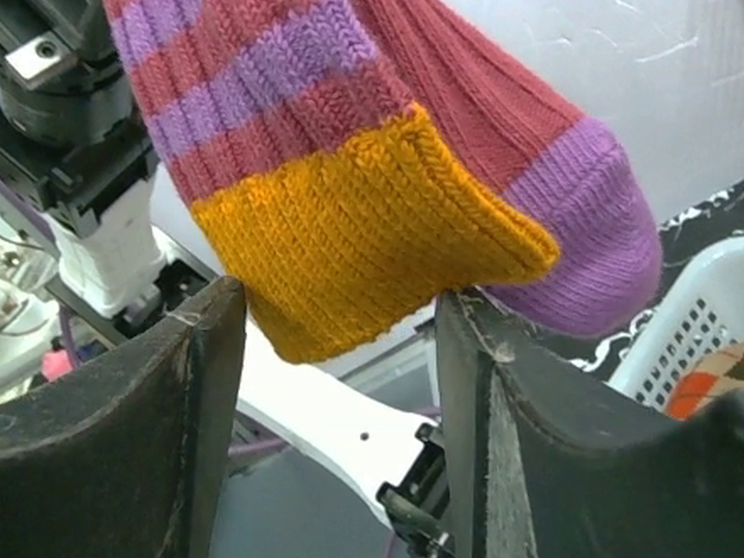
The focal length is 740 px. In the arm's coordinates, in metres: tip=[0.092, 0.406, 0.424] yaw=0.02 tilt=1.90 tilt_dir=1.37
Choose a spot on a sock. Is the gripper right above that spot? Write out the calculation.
Sock: pixel (350, 222)
Going straight down, the gripper lands at: (336, 292)
Gap right in the picture ≈ 0.016 m
Gap up in the picture ≈ -0.016 m (measured parallel to the ground, though from here the point appears above the landing spot)
Picture right, in the arm's axes = (cos(yaw), sin(yaw)) = (cos(0.02), sin(0.02)) = (1.000, 0.020)
Picture up, in the arm's axes = (-sin(yaw), cos(yaw)) = (-0.020, 1.000)
Move = gap right · picture right + gap up · picture up = 0.016 · (1.000, 0.020) + (-0.016) · (-0.020, 1.000) = (0.016, -0.016) m
Target = tip + move = (0.092, 0.406) + (0.016, -0.016) = (0.108, 0.390) m
Length of the move = √(0.016² + (-0.016)²) = 0.023 m
Lined up (within 0.02 m)? 0.023 ≥ 0.02, so no
